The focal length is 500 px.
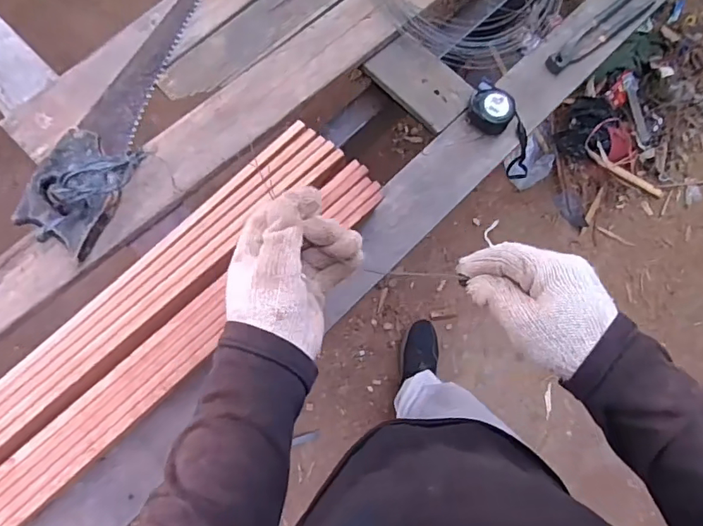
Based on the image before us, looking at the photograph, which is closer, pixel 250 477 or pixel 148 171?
pixel 250 477

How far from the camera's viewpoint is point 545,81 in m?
0.75

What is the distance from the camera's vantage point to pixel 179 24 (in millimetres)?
746

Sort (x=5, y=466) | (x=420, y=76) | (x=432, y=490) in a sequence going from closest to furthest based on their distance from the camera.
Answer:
1. (x=432, y=490)
2. (x=5, y=466)
3. (x=420, y=76)

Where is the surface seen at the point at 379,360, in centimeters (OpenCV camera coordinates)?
(7.7, 26.5, 135.3)

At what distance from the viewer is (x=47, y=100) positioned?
2.389ft

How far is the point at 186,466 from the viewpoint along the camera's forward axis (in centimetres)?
34.3

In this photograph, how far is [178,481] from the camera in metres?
0.34

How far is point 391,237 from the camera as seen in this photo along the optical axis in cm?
67.6

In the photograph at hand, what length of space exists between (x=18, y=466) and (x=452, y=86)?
719mm

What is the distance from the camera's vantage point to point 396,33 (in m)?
0.75

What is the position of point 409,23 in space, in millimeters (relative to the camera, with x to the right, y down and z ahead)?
(89, -359, 750)

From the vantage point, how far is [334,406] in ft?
4.39

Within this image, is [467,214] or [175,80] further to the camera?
[467,214]

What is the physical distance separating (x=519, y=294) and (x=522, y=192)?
3.834ft

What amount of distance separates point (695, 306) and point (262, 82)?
53.12 inches

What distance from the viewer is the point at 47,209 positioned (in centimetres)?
65.5

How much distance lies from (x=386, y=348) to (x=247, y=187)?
32.82 inches

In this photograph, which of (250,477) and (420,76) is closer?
(250,477)

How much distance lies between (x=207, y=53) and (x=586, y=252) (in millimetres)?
1175

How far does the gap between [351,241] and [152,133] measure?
0.42 meters

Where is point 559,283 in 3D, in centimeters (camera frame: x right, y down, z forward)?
(15.5, 1.6, 36.2)

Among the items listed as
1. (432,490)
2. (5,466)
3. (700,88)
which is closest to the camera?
(432,490)
